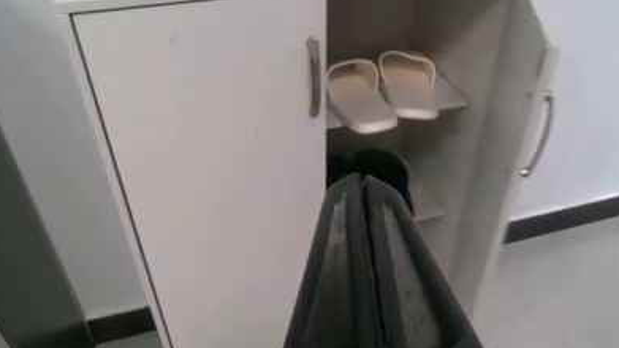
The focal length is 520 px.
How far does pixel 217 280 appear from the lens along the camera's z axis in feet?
2.372

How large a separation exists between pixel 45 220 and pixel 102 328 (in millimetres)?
295

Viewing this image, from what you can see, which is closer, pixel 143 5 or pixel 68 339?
pixel 143 5

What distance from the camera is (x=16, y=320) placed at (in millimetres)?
699

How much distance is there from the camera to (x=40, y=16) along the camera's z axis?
0.732 meters

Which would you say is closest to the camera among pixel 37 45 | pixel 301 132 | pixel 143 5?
pixel 143 5

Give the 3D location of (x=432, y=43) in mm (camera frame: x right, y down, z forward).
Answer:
(190, -201, 828)

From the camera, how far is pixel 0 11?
721 mm

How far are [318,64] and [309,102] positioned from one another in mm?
49

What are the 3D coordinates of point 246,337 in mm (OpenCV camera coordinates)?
(-102, 260, 815)

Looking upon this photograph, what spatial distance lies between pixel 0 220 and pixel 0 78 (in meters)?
0.204

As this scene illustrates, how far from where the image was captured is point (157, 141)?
22.56 inches

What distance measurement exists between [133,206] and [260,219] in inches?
6.23

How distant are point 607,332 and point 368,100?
82.4cm

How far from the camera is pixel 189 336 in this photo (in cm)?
77.1

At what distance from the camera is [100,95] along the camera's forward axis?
52.6cm

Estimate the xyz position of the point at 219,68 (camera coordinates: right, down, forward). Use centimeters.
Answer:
(-9.3, -10.7, 54.9)

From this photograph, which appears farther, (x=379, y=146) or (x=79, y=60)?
(x=379, y=146)

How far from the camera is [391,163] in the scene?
3.072 ft

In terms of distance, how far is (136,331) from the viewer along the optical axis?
1.110 metres

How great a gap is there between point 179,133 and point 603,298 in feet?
3.515

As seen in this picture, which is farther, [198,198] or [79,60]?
[198,198]

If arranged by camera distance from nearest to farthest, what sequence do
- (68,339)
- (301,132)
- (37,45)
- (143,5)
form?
(143,5)
(301,132)
(37,45)
(68,339)
